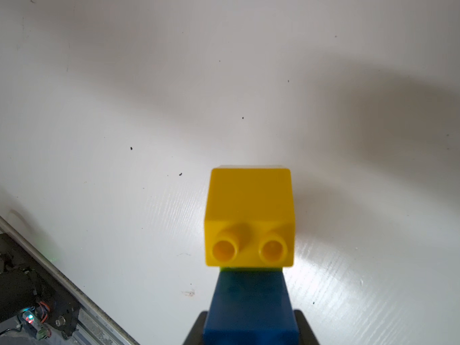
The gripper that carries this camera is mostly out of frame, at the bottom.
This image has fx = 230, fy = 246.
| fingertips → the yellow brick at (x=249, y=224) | 4.3cm |
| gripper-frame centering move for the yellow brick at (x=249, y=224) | 0.4cm to the left, then 4.2cm up |
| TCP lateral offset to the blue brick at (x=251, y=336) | 0.3cm to the left |
